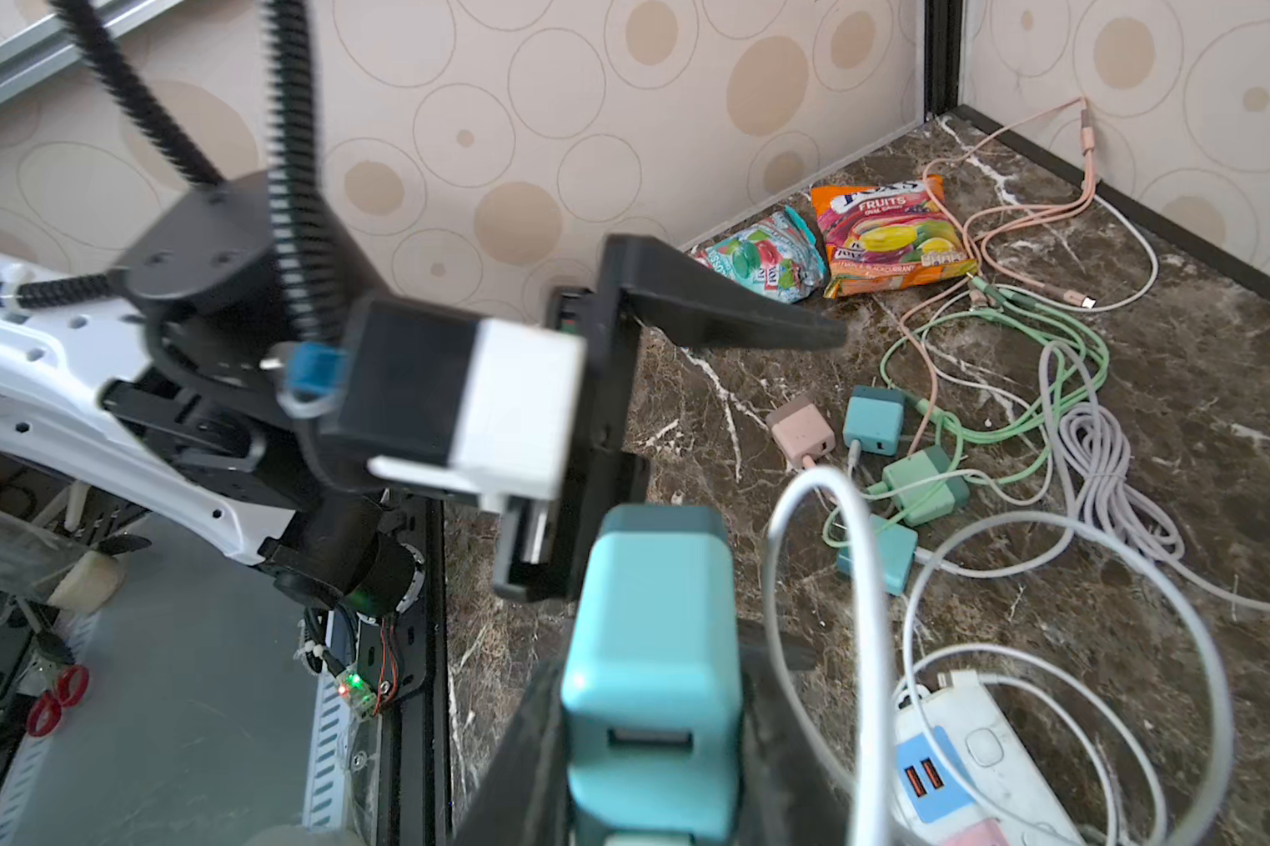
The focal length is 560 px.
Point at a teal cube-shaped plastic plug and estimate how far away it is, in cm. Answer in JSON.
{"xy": [874, 417], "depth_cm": 44.6}
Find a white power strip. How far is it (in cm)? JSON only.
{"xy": [980, 743], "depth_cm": 30.6}
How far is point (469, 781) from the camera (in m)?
0.415
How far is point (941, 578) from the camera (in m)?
0.388
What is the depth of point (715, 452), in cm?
50.8
